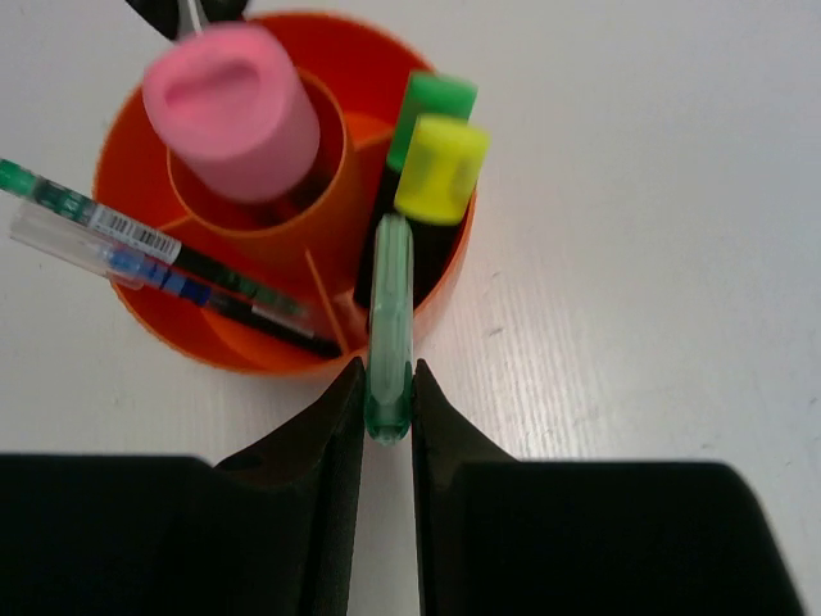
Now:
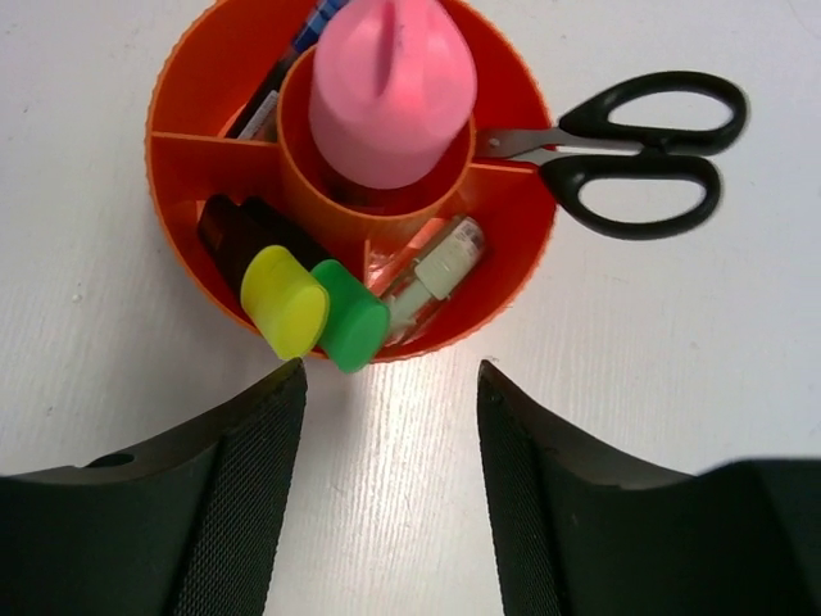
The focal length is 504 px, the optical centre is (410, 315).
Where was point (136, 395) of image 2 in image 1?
hidden
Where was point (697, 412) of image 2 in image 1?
[752, 309]
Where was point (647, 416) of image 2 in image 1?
[692, 333]
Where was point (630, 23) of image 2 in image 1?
out of view
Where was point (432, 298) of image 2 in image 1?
moved
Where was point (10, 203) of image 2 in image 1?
[50, 348]
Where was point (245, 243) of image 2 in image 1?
moved
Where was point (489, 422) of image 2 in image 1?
on the gripper
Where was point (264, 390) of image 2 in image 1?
on the gripper
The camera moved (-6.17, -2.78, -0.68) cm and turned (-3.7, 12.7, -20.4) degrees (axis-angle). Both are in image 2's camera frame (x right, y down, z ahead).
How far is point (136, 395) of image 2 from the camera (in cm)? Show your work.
Same point in image 1: hidden, so can't triangulate
Estimated depth ≈ 24.1 cm
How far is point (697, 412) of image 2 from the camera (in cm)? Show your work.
Same point in image 1: (752, 309)
Lens distortion: small
Without the rotation = (752, 309) rotated by (3.7, -12.7, 20.4) degrees = (598, 367)
Shift in x = 598 − 697 = -99 px
Pixels from centre = 598 − 410 = 188 px
Depth = (focal length × move right − pixels from centre × move ahead) / shift = (504 × (-6.17) − 188 × (-0.68)) / (-99) = (-3109.68 − (-127.84)) / (-99) = -2981.84 / (-99) = 30.1 cm
